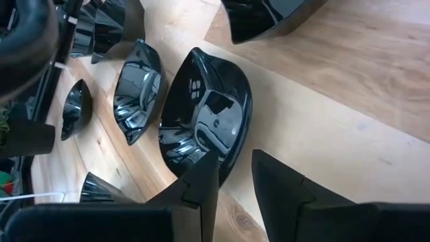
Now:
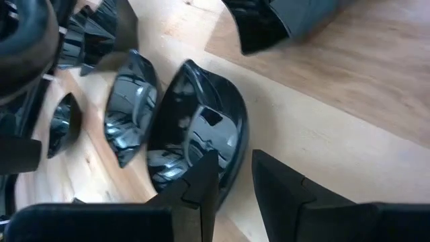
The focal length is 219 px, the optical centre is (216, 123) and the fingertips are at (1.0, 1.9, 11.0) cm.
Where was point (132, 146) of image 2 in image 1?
[141, 127]
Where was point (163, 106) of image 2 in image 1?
[173, 89]
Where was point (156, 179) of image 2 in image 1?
[170, 154]
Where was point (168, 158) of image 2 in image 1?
[180, 136]
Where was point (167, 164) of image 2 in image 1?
[180, 141]
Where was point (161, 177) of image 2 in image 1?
[175, 152]
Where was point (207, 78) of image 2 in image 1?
[212, 63]
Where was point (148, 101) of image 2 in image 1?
[152, 87]
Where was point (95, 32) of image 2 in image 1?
[105, 22]
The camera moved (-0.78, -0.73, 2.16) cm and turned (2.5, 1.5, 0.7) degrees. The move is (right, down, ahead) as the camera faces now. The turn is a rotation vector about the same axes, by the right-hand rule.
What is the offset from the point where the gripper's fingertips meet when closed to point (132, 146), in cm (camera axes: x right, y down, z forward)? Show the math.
Same point in image 1: (141, 127)
Lens distortion: small
Without the rotation = (141, 127) rotated by (-2.5, -1.5, -0.7) degrees = (135, 138)
Parallax in y = 138 - 146 = -8 px, too small to triangulate
Estimated depth ≈ 19.3 cm
Right of the camera = (x - centre x) × depth / focal length = (132 - 216) × 19.3 / 219 = -7.4 cm
Down from the camera = (y - centre y) × depth / focal length = (146 - 123) × 19.3 / 219 = 2.0 cm
From the fingertips = (right, down, depth) - fingertips = (-7.4, 2.0, 19.3) - (1.0, 1.9, 11.0) = (-8.4, 0.1, 8.3) cm
Between the fingers? no
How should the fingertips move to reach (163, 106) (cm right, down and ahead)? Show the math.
Same point in image 1: (173, 89)
Lens distortion: small
Without the rotation = (173, 89) rotated by (-2.5, -1.5, -0.7) degrees = (167, 99)
Parallax in y = 99 - 106 = -7 px, too small to triangulate
Estimated depth ≈ 17.6 cm
Right of the camera = (x - centre x) × depth / focal length = (163 - 216) × 17.6 / 219 = -4.3 cm
Down from the camera = (y - centre y) × depth / focal length = (106 - 123) × 17.6 / 219 = -1.4 cm
From the fingertips = (right, down, depth) - fingertips = (-4.3, -1.4, 17.6) - (1.0, 1.9, 11.0) = (-5.3, -3.3, 6.6) cm
Between the fingers? no
